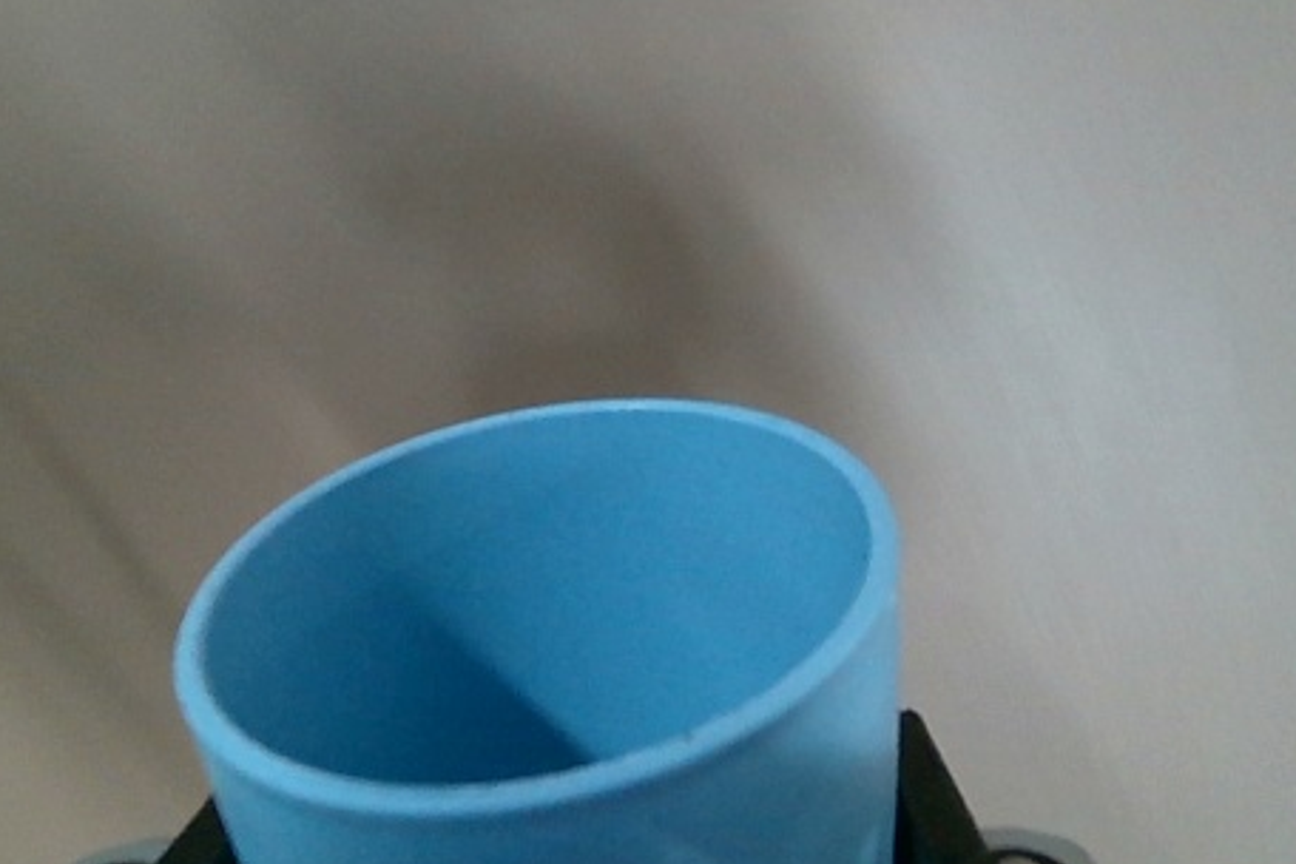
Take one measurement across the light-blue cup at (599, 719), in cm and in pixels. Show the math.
True size ≈ 7.3 cm
Opposite edges: (189, 719), (896, 719)
Apparent size = 896 − 189 = 707 px
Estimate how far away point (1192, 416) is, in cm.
23.3
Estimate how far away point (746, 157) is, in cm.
23.5
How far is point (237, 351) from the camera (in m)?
0.255
